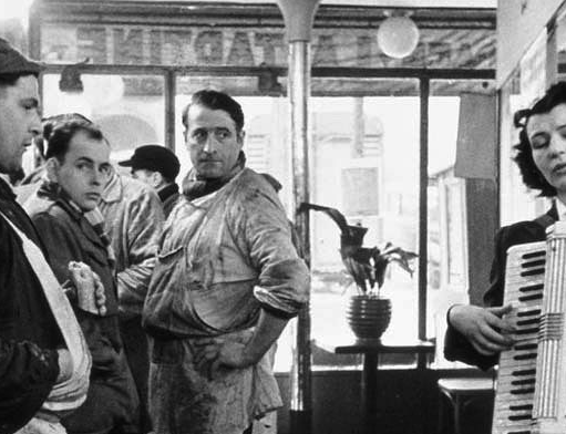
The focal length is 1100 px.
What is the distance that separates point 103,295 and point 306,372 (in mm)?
3752

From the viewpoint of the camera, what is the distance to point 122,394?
3.01 meters

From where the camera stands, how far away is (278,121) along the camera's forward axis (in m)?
7.52

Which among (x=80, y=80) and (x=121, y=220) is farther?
(x=80, y=80)

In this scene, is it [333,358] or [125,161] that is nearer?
[125,161]

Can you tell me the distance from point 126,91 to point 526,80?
3429 mm

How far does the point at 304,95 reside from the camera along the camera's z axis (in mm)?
6885

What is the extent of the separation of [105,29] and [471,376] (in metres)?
3.30

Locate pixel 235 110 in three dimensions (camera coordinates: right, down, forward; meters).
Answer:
(-0.15, -0.34, 3.53)

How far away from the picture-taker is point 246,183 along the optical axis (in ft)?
11.3

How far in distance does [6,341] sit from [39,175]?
1856mm

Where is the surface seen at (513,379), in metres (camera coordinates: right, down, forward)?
(0.52, 0.37, 2.50)

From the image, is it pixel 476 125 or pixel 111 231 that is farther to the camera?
pixel 476 125

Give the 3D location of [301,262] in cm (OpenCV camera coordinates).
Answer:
(6, 14, 335)

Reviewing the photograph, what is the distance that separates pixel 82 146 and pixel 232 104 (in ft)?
1.82

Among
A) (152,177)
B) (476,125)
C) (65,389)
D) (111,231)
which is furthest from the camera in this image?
(476,125)

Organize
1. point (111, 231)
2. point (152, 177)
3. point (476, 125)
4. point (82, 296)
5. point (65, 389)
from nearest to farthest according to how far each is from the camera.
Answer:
point (65, 389)
point (82, 296)
point (111, 231)
point (152, 177)
point (476, 125)

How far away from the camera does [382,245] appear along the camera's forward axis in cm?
730

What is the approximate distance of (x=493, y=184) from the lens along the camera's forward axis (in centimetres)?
711

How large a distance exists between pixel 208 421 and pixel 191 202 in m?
0.70

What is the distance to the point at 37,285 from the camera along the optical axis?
7.42ft

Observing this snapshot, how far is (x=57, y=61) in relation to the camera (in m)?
7.34

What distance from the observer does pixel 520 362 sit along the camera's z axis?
2498 mm
